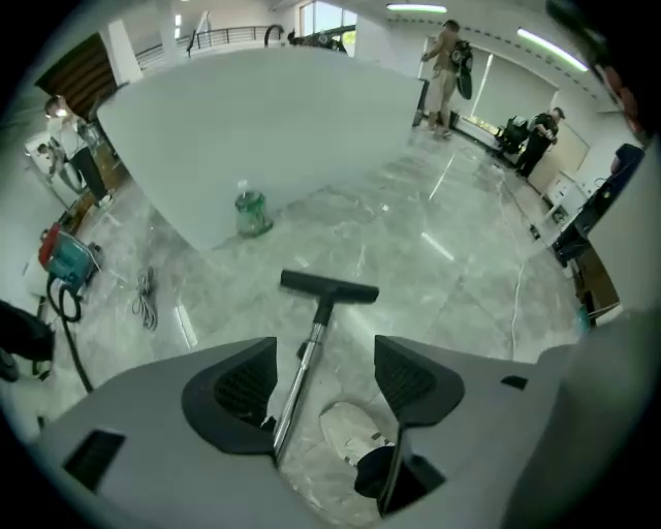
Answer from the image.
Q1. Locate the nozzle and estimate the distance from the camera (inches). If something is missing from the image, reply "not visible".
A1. (x=327, y=287), 16.2 inches

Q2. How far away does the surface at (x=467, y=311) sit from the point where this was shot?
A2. Around 16.8 inches.

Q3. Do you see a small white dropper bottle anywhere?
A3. No.

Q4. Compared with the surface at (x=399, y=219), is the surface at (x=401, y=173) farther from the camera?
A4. Yes.

